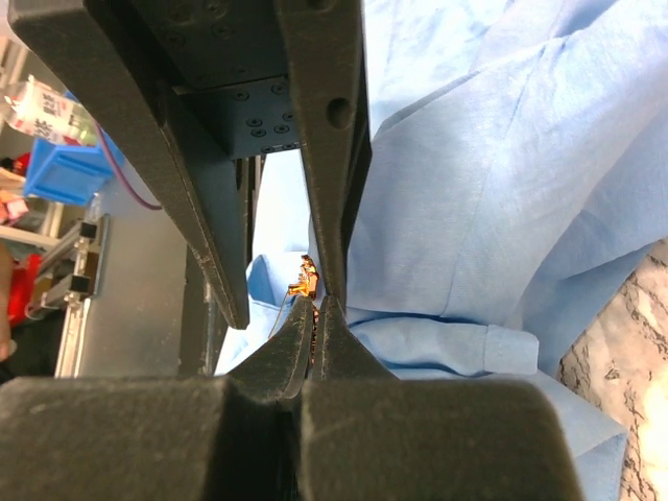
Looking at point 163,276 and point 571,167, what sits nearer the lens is point 571,167.
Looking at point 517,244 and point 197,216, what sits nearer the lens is point 197,216.
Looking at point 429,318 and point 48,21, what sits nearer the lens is point 48,21.
